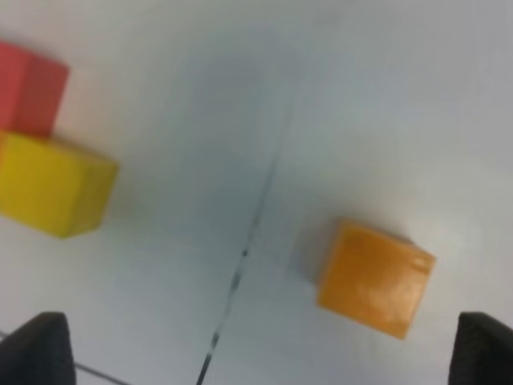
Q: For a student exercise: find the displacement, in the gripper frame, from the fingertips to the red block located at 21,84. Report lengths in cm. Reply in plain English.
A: Your fingertips get to the red block located at 21,84 if you move the hand 11 centimeters to the left, 3 centimeters up and 15 centimeters forward.
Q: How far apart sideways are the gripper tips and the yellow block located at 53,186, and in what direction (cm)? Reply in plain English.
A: The arm's lateral step to align the jaws with the yellow block located at 53,186 is 10 centimeters to the left.
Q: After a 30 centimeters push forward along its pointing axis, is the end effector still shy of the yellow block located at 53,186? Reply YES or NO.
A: NO
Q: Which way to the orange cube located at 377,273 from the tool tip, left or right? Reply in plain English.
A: Compared with the jaws, the orange cube located at 377,273 is off to the right.
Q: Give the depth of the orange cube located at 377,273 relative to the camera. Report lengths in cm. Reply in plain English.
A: The distance between the lens and the orange cube located at 377,273 is 24 centimeters.
